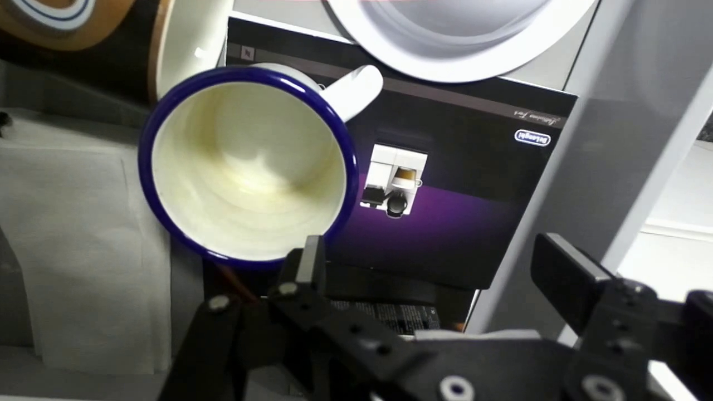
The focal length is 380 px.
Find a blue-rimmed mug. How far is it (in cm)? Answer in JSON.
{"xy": [248, 171], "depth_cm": 24.3}
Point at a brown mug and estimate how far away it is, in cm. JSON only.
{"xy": [127, 46], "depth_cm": 13.3}
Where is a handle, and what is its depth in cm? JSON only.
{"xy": [350, 93], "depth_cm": 16.5}
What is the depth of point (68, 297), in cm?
26.7
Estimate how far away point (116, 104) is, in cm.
22.7
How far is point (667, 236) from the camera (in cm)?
33.7
